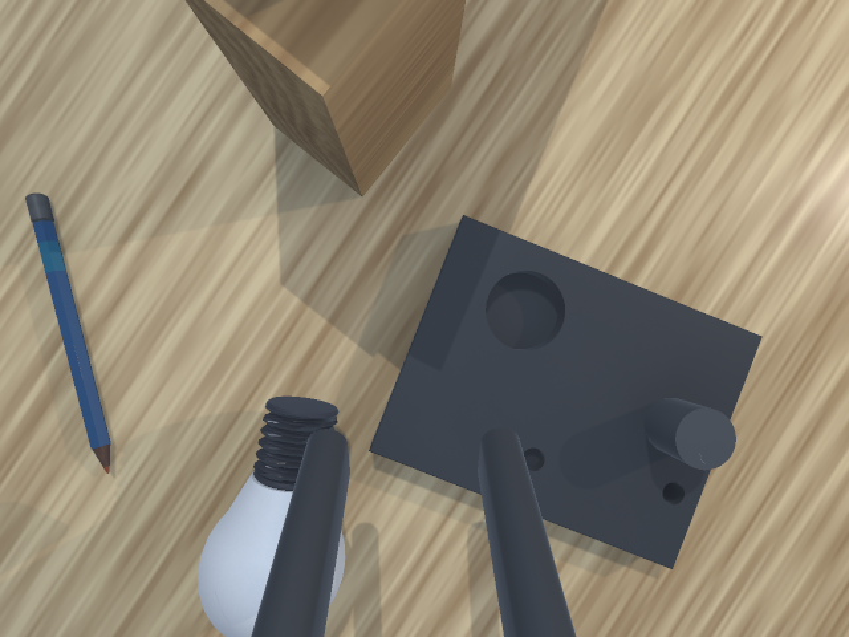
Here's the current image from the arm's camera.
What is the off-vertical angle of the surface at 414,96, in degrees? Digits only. 0
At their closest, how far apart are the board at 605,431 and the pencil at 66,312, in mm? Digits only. 102
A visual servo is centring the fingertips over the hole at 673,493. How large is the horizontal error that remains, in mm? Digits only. 104
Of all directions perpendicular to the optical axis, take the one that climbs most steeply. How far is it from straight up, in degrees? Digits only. 88
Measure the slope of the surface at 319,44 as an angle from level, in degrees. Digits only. 0
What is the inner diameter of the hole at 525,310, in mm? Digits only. 31
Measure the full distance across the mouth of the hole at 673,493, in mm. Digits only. 9
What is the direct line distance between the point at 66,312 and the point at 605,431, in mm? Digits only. 212
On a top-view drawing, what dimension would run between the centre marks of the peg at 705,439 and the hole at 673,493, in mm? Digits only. 26
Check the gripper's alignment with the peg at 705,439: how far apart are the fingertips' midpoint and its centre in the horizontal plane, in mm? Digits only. 99
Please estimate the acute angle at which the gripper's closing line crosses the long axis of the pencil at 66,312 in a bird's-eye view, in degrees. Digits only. 76
